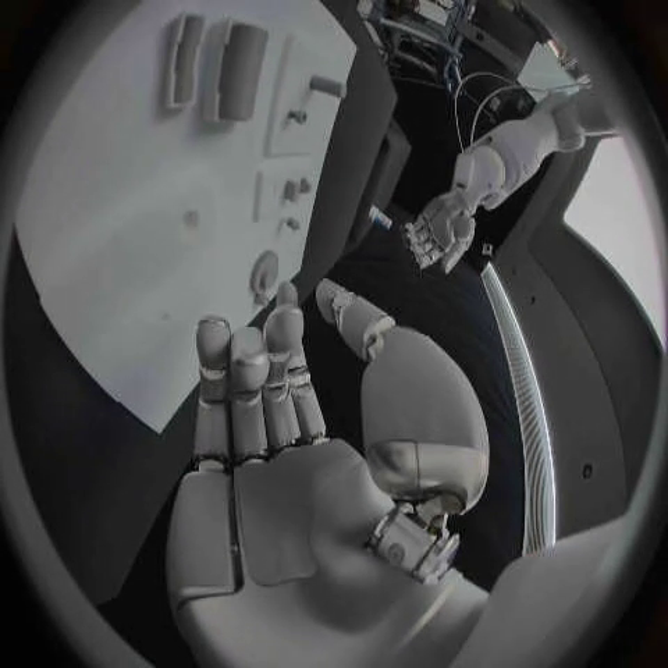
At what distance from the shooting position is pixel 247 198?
0.177 m

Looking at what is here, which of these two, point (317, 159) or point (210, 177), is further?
point (317, 159)

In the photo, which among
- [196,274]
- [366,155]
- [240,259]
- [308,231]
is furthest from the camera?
[366,155]

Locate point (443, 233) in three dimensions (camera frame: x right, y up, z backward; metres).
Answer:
(0.234, 0.164, -0.319)

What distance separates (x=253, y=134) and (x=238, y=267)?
13.5cm

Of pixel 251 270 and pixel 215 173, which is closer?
pixel 215 173

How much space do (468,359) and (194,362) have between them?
1.481 m

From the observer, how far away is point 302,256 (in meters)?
0.441

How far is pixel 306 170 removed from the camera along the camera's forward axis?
253 millimetres

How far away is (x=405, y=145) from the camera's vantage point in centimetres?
109.1

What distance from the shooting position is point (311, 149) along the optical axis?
228 millimetres

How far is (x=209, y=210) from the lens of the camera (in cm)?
14.0

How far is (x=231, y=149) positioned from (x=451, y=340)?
1.438 metres

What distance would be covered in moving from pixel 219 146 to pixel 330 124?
209mm

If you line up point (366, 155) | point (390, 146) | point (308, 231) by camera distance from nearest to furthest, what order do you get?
point (308, 231)
point (366, 155)
point (390, 146)

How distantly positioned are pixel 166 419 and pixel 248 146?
28.3cm

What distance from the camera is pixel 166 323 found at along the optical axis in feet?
0.471

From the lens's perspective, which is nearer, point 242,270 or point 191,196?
point 191,196

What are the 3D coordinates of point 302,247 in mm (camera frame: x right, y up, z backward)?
(-59, 158, -408)

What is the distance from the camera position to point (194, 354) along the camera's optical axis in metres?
0.207

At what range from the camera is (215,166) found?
0.392 ft

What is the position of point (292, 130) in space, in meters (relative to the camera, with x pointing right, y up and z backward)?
(-0.043, 0.195, -0.170)

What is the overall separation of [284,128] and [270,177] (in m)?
0.051
